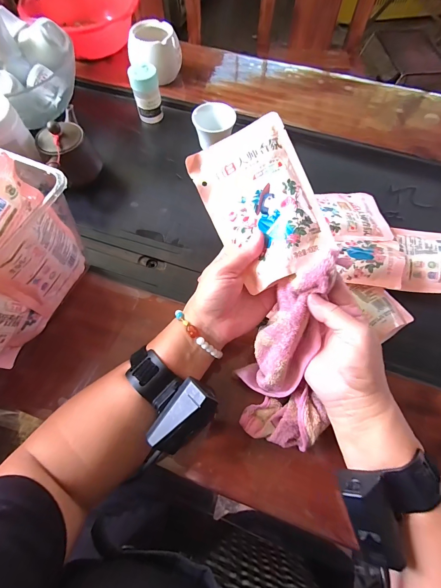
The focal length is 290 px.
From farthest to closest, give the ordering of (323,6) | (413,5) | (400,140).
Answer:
(413,5) > (323,6) > (400,140)

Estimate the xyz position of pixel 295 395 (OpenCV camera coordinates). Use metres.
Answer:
(0.081, 0.109, 0.312)

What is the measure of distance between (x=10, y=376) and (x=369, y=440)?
0.406 meters

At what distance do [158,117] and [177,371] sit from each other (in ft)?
1.685

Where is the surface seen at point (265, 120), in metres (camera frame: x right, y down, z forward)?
(0.047, -0.182, 0.303)

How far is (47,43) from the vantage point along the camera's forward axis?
0.487 metres

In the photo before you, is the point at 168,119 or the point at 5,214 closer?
the point at 5,214

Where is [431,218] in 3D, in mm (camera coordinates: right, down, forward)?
(340, -122, 467)

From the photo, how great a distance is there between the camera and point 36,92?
0.464 m

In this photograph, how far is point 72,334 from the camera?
43.8cm

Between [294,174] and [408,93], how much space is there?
0.502m

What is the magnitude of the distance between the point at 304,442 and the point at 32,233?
34.7 centimetres

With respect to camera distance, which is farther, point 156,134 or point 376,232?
point 156,134

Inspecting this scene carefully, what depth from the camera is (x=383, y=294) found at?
38.7 centimetres

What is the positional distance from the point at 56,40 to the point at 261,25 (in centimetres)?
105.1

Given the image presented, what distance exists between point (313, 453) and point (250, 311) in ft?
0.558

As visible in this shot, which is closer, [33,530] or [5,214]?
[33,530]

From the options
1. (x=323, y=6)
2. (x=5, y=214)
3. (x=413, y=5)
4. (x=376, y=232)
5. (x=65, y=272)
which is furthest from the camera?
(x=413, y=5)

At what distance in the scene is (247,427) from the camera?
1.051 feet

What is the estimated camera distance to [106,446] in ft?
0.862

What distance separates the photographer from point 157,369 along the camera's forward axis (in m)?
0.280

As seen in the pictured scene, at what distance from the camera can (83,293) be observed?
42.6 centimetres

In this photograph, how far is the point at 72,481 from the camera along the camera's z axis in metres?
0.252
